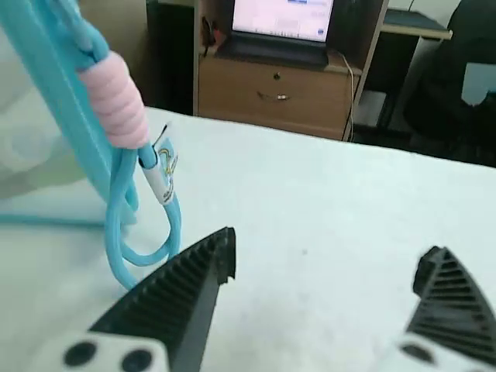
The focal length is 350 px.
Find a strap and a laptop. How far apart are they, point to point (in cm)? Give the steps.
Strap: at (114, 225), depth ≈ 16.4 cm
Laptop: at (284, 23), depth ≈ 127.1 cm
Gap across the image ≈ 62.5 cm
Depth gap = 127.1 - 16.4 = 110.7 cm
Total distance = √(gap across the image² + depth gap²) = √(62.5² + 110.7²) = 127.1 cm
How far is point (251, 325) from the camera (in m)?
0.187
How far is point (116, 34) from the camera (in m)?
1.165
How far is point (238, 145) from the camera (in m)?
0.352
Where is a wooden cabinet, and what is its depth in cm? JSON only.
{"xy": [272, 93], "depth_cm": 118.4}
